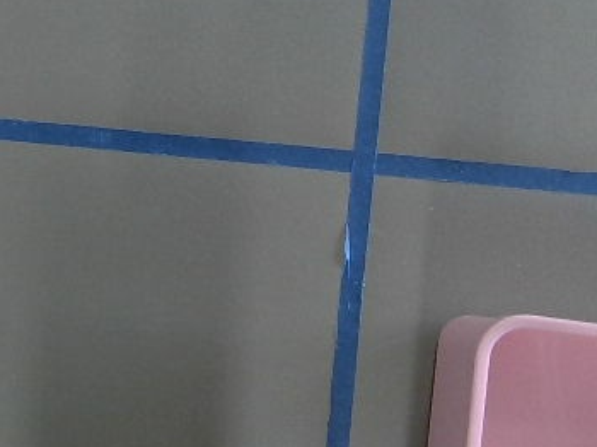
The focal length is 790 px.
depth at the spot at (596, 9)	361 mm.
Euclidean the spot at (596, 9)–the spot at (147, 258)	229 mm.
sensor-to-spot at (324, 77) distance	358 mm.
the spot at (147, 258) z distance from camera	355 mm.
